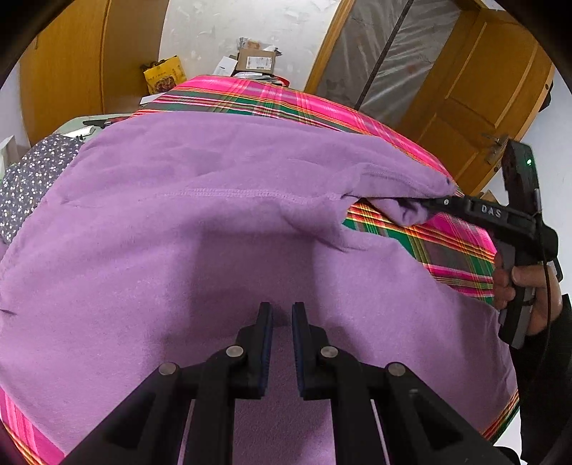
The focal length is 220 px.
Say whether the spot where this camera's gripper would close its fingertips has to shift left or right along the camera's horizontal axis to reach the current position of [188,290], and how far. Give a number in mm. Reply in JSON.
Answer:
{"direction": "left", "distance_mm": 56}

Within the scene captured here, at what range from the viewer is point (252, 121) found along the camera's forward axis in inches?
9.39

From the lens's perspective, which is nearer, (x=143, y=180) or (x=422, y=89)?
(x=143, y=180)

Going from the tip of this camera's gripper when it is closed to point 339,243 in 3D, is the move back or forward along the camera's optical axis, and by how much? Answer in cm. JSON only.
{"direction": "forward", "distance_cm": 3.2}

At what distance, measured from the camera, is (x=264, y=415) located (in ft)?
0.306

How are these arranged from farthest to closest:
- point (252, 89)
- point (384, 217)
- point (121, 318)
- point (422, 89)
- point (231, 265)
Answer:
point (422, 89), point (252, 89), point (384, 217), point (231, 265), point (121, 318)

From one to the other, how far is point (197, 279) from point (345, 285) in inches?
3.92

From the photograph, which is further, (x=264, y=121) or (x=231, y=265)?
(x=264, y=121)

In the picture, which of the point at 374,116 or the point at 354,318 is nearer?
the point at 354,318

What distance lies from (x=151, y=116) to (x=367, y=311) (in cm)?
31.7

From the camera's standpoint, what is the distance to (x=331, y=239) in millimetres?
162

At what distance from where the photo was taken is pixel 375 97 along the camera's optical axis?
125.2 centimetres

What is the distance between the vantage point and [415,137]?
1154 millimetres

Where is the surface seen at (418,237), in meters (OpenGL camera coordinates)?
(0.162, 0.016, -0.230)

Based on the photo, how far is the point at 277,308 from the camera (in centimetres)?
13.1

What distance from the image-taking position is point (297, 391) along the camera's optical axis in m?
0.105

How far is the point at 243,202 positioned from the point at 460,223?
1.321 ft

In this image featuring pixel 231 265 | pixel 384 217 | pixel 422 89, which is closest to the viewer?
pixel 231 265

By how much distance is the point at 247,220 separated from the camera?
148 millimetres

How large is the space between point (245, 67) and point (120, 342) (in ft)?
4.092

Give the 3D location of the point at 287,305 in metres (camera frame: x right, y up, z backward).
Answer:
(0.002, -0.034, -0.134)

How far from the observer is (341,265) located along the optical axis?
158 mm

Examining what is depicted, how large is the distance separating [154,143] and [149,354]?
0.197 m

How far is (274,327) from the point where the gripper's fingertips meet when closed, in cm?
1.3

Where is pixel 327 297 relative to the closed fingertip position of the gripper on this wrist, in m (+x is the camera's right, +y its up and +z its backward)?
(0.029, 0.004, -0.012)

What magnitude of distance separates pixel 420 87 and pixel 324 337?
6.330 feet

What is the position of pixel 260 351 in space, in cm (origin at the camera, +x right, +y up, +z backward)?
(-0.9, -3.9, -7.9)
